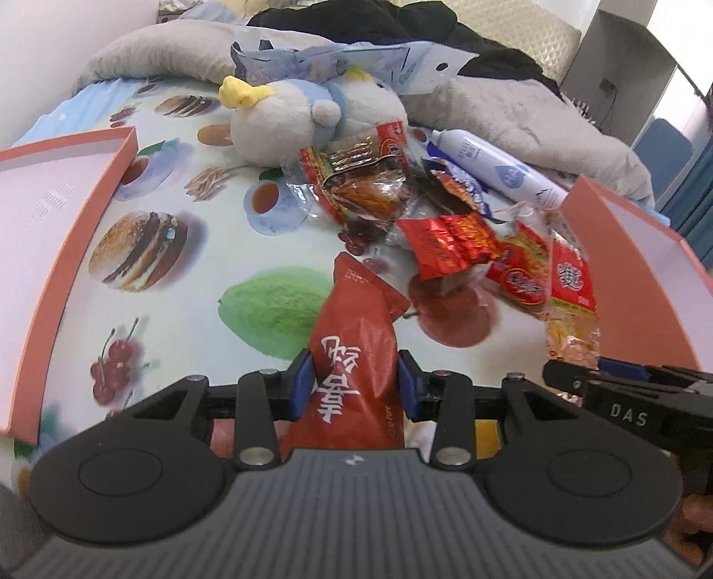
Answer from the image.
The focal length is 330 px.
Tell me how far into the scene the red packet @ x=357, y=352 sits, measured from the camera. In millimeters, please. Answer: 140 mm
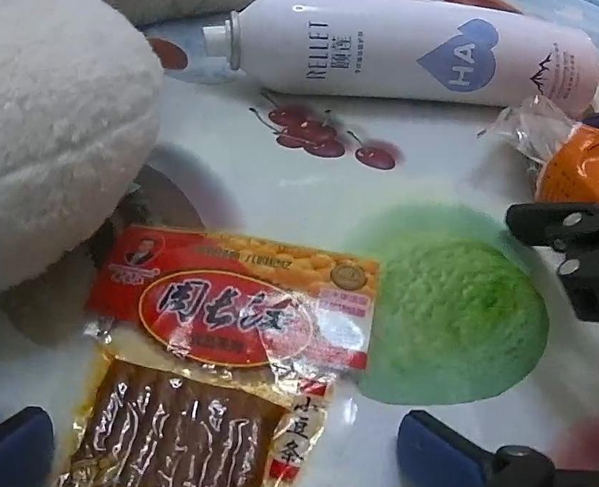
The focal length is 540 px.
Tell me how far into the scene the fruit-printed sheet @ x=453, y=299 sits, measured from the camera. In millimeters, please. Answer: 197 mm
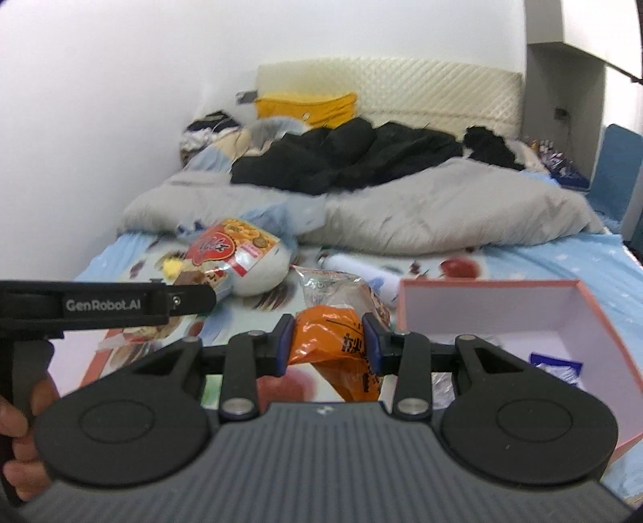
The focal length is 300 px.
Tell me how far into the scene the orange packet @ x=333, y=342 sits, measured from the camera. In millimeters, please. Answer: 125 mm
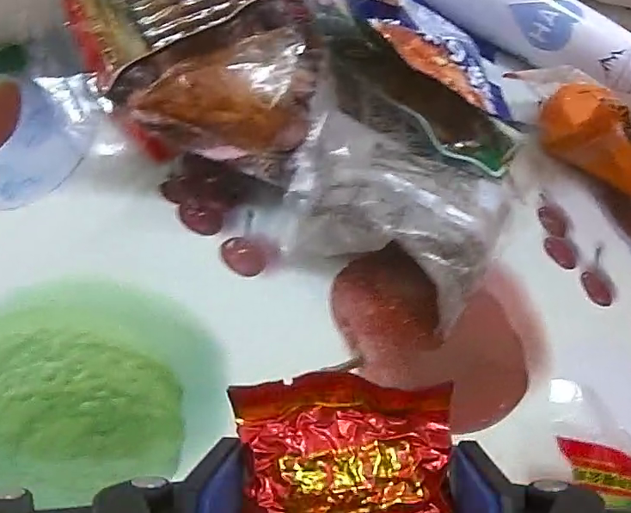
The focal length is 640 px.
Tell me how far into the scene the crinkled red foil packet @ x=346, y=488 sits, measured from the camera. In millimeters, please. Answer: 138 mm
